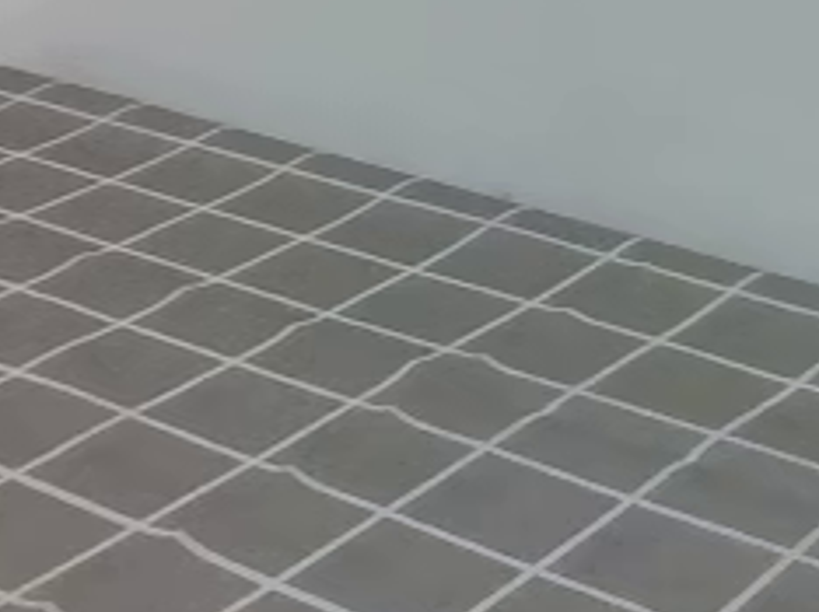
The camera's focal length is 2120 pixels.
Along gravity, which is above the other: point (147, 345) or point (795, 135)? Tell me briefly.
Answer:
The one that's higher is point (795, 135).
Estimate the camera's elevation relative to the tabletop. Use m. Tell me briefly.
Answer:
The lens's height over the tabletop is 0.261 m.
